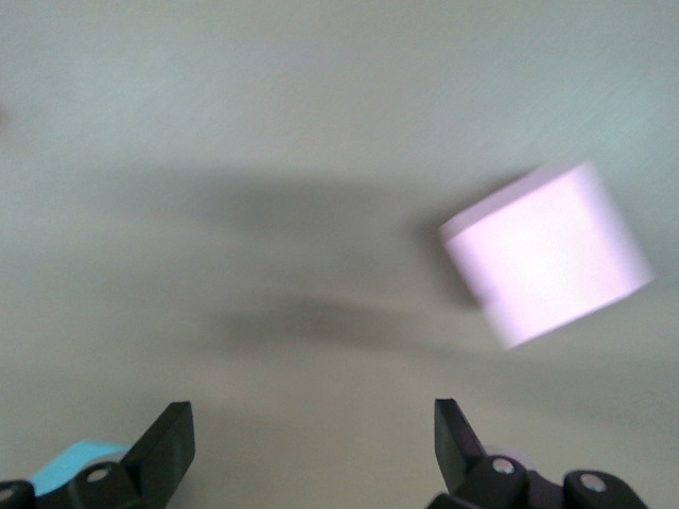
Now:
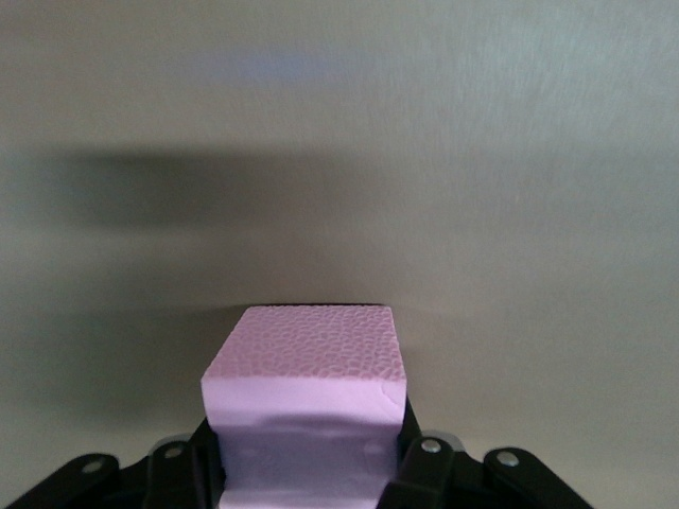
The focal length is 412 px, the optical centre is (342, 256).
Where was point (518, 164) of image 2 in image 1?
[208, 277]
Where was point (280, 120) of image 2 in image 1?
[93, 236]
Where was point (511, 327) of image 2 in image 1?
[214, 369]
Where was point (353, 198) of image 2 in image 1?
[128, 281]
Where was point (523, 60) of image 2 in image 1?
[207, 224]
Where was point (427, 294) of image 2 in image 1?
[166, 340]
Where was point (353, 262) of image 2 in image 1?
[128, 316]
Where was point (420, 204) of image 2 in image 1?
[160, 290]
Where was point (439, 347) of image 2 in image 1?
[175, 373]
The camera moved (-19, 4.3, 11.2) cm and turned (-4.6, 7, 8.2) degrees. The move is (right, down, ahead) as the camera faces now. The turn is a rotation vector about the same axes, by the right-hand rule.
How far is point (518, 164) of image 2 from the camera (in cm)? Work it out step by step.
Match in image 1: (208, 277)
Lens distortion: small
Corrected for the turn = (208, 277) rotated by (4.6, -7, -8.2) degrees = (153, 268)
Disparity in x = 153 − 518 = -365 px
Pixels from centre = 153 − 342 = -189 px
Depth = (focal length × move right − pixels from centre × move ahead) / disparity = (412 × (-19) − (-189) × 11.2) / (-365) = (-7828 − (-2116.8)) / (-365) = -5711.2 / (-365) = 15.6 cm
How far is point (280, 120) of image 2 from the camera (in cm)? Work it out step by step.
Match in image 1: (93, 236)
Lens distortion: small
Corrected for the turn = (93, 236) rotated by (4.6, -7, -8.2) degrees = (15, 242)
Disparity in x = 15 − 280 = -265 px
Pixels from centre = 15 − 342 = -327 px
Depth = (focal length × move right − pixels from centre × move ahead) / disparity = (412 × (-19) − (-327) × 11.2) / (-265) = (-7828 − (-3662.4)) / (-265) = -4165.6 / (-265) = 15.7 cm
